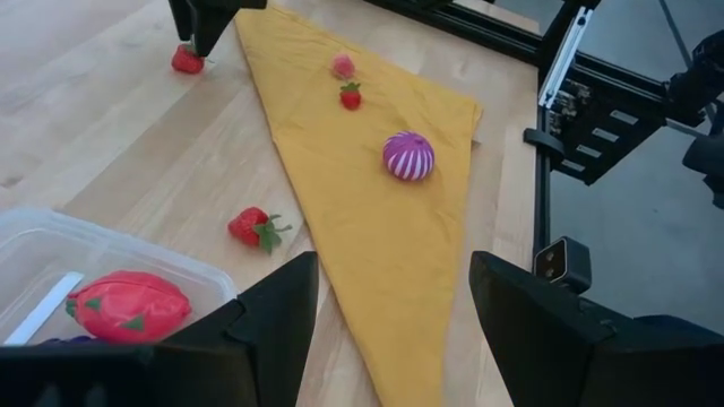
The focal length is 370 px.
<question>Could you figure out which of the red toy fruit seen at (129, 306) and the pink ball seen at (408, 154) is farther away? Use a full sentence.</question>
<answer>Comparing how far the red toy fruit seen at (129, 306) and the pink ball seen at (408, 154) are from the camera, the farther is the pink ball.</answer>
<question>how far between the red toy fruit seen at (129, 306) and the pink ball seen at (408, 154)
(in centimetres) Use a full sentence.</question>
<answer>Measured point to point, the red toy fruit seen at (129, 306) and the pink ball seen at (408, 154) are 27.0 centimetres apart.</answer>
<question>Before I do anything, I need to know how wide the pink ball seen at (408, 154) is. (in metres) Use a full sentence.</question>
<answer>The pink ball seen at (408, 154) has a width of 0.052 metres.</answer>
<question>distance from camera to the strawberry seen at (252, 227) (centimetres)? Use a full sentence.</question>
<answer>Seen from the camera, the strawberry seen at (252, 227) lies at a depth of 30.5 centimetres.</answer>
